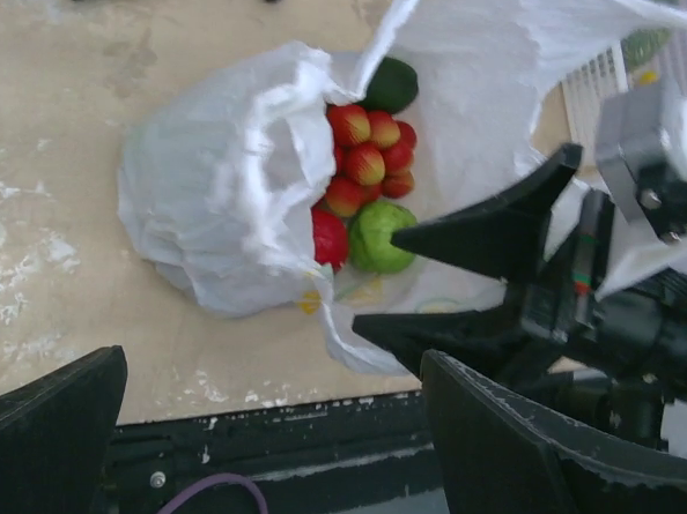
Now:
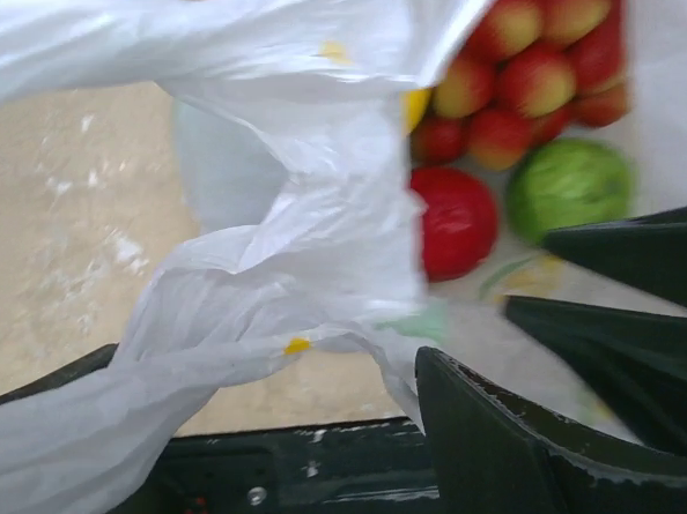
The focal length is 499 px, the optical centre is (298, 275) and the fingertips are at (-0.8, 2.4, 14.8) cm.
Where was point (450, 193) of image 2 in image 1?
[322, 220]
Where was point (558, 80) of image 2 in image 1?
[377, 165]
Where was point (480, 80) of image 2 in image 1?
[335, 157]
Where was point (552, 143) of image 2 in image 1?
[373, 203]
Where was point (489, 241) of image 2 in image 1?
[342, 258]
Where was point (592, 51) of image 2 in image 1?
[395, 152]
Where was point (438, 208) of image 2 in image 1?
[317, 227]
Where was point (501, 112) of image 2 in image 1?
[346, 179]
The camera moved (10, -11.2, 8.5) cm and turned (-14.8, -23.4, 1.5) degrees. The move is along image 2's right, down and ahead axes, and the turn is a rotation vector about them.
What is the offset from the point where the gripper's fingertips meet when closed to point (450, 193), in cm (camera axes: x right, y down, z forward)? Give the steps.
Same point in image 1: (322, 220)
Lens distortion: small
With the camera's turn undone = (322, 220) rotated by (14.8, 23.4, -1.5) degrees = (551, 62)
Parallax in y = 62 - 193 = -131 px
Pixels from centre = 62 - 275 = -213 px
Depth = (focal length * move down - pixels from centre * move ahead) / parallax = (499 * (-11.2) - (-213) * 8.5) / (-131) = (-5588.8 - (-1810.5)) / (-131) = -3778.3 / (-131) = 28.8 cm
Right of the camera = (x - centre x) * depth / focal length = (450 - 298) * 28.8 / 499 = 8.8 cm
Down from the camera = (y - centre y) * depth / focal length = (193 - 275) * 28.8 / 499 = -4.7 cm
From the fingertips = (right, down, depth) - fingertips = (8.8, -4.7, 28.8) - (-0.8, 2.4, 14.8) = (9.6, -7.1, 14.0) cm
Between the fingers? no
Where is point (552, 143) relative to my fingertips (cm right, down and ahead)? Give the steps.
Same point in image 1: (373, 203)
Lens distortion: small
With the camera's turn undone = (373, 203) rotated by (14.8, 23.4, -1.5) degrees = (624, 30)
Parallax in y = 30 - 143 = -113 px
Pixels from centre = 30 - 275 = -245 px
Depth = (focal length * move down - pixels from centre * move ahead) / parallax = (499 * (-11.2) - (-245) * 8.5) / (-113) = (-5588.8 - (-2082.5)) / (-113) = -3506.3 / (-113) = 31.0 cm
Right of the camera ≈ 15.9 cm
Down from the camera ≈ -8.3 cm
From the fingertips = (right, down, depth) - fingertips = (15.9, -8.3, 31.0) - (-0.8, 2.4, 14.8) = (16.7, -10.7, 16.2) cm
Between the fingers? no
